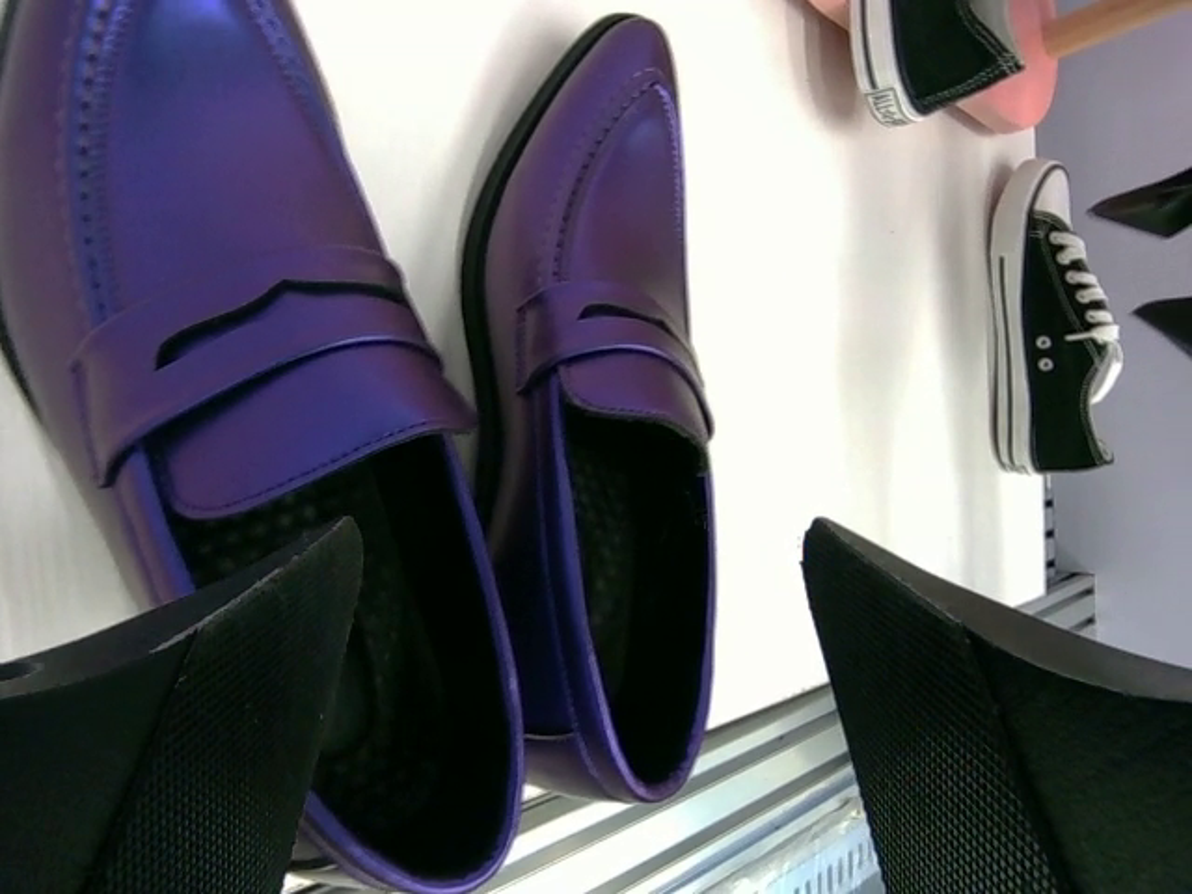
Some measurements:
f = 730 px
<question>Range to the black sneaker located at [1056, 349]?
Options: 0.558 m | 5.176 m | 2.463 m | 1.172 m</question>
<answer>0.558 m</answer>
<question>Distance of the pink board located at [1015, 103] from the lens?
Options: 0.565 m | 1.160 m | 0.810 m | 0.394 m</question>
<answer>0.565 m</answer>
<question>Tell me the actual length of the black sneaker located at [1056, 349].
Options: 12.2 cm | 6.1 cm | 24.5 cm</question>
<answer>24.5 cm</answer>
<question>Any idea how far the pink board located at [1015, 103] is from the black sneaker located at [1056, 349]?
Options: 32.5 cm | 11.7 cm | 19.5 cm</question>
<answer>19.5 cm</answer>
